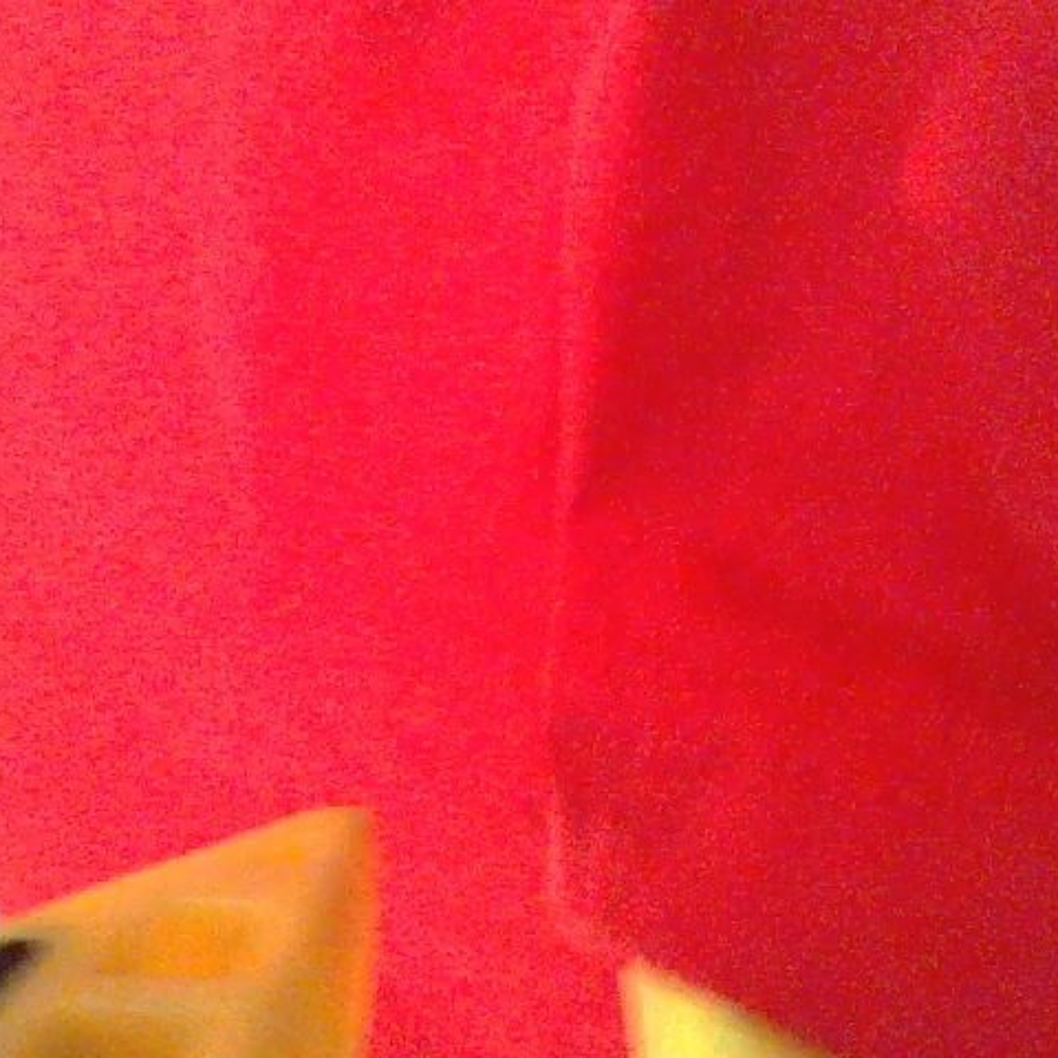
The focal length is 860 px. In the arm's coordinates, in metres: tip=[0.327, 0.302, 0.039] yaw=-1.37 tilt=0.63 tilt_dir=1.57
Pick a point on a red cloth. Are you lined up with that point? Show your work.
Red cloth: at (267, 519)
Where the gripper would land if it went straight down: (561, 785)
Gap right in the image ≈ -0.046 m
Gap up in the image ≈ 0.026 m
Image right, in the arm's axes = (cos(yaw), sin(yaw)) = (cos(-1.37), sin(-1.37)) = (0.199, -0.980)
Image up, in the arm's axes = (-sin(yaw), cos(yaw)) = (0.980, 0.199)
Move = gap right × image right + gap up × image up = -0.046 × (0.199, -0.980) + 0.026 × (0.980, 0.199) = (0.016, 0.050) m
Goal = tip + move = (0.327, 0.302) + (0.016, 0.050) = (0.343, 0.352) m
Length of the move = √(0.016² + 0.050²) = 0.052 m
Lined up (within 0.02 m)? 0.052 ≥ 0.02, so no
